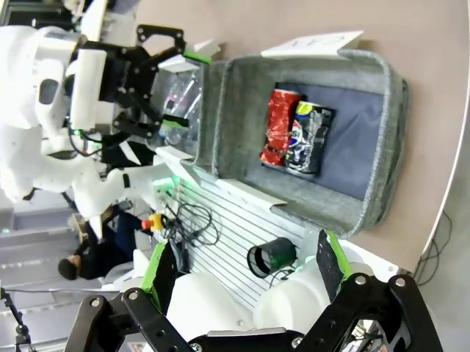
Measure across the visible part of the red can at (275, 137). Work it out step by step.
Real size ≈ 12.9 cm
Opposite edges: (268, 164), (288, 91)
Apparent size = √((288 - 268)² + (164 - 91)²) = 76 px
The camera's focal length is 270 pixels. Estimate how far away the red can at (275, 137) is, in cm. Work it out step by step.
Distance = focal length × real size / apparent size = 270 × 12.9 / 76 = 45.8 cm
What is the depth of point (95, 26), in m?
1.696
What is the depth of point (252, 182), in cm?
50.6
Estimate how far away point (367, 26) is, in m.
0.329
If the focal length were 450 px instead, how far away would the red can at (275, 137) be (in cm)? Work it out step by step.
Distance = focal length × real size / apparent size = 450 × 12.9 / 76 = 76.4 cm
